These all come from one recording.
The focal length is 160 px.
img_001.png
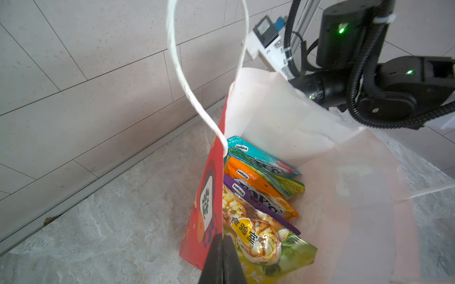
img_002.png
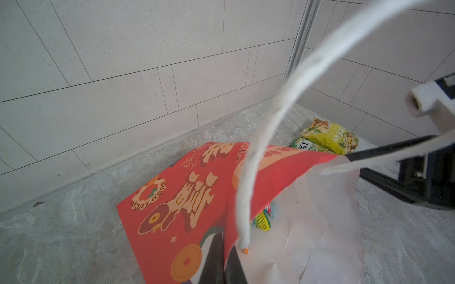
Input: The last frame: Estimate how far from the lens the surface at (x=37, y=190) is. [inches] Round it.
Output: 14 inches
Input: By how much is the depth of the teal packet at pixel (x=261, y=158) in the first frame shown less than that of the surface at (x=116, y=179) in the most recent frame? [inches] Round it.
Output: 3 inches
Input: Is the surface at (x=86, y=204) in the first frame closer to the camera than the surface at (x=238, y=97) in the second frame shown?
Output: yes
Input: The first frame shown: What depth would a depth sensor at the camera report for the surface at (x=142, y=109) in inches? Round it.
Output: 14 inches
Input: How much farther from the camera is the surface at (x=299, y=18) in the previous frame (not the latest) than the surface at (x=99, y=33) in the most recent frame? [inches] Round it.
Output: 12 inches
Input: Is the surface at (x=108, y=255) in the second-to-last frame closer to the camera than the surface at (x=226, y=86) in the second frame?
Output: yes
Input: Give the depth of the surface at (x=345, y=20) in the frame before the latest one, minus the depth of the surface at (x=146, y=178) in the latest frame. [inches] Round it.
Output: -8 inches
